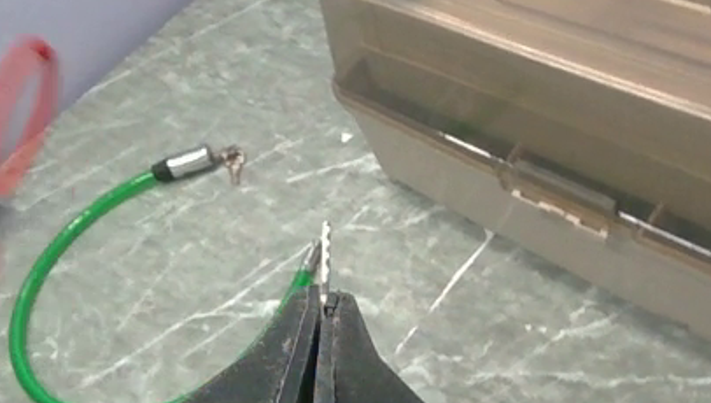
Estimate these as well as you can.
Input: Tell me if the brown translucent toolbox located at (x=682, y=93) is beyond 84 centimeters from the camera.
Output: no
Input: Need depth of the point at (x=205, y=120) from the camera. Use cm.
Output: 77.9 centimeters
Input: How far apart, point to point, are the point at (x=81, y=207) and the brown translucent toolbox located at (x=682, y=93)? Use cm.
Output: 57.1 centimeters
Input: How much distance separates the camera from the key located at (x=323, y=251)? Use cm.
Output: 62.4 centimeters
